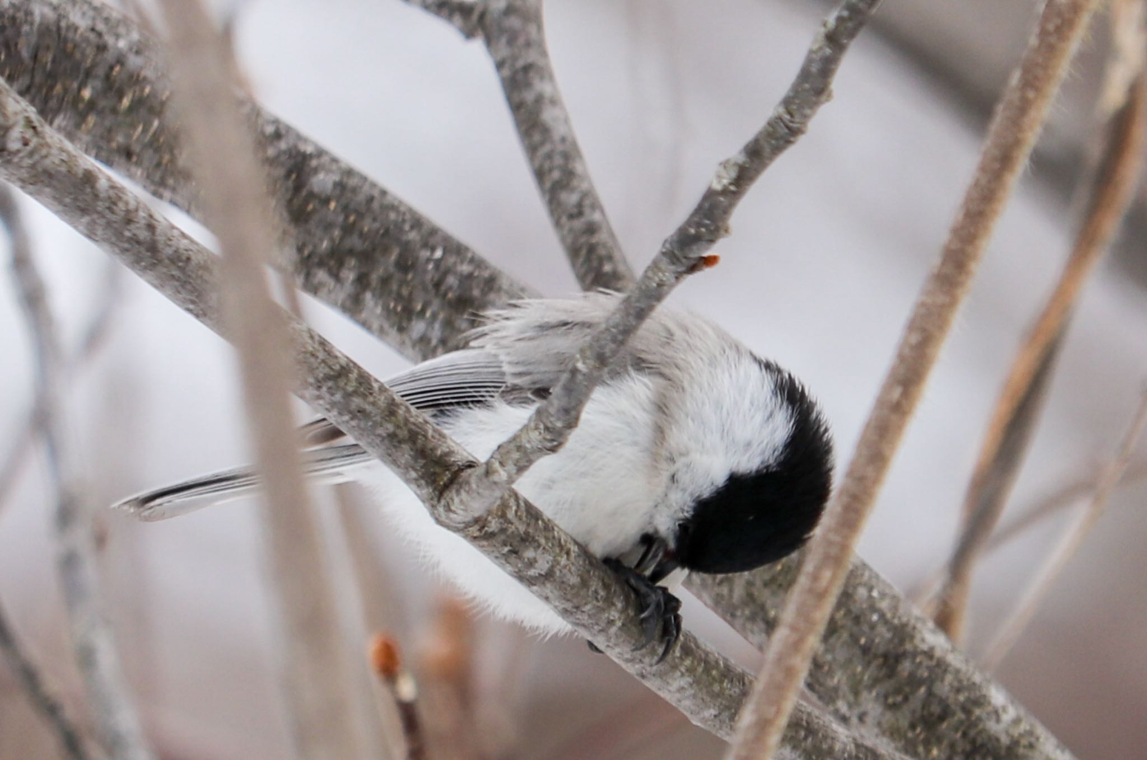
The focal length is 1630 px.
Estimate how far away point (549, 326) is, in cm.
27.6
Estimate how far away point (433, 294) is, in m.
0.271
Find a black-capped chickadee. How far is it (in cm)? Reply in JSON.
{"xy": [622, 464], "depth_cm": 25.2}
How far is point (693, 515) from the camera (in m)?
0.251
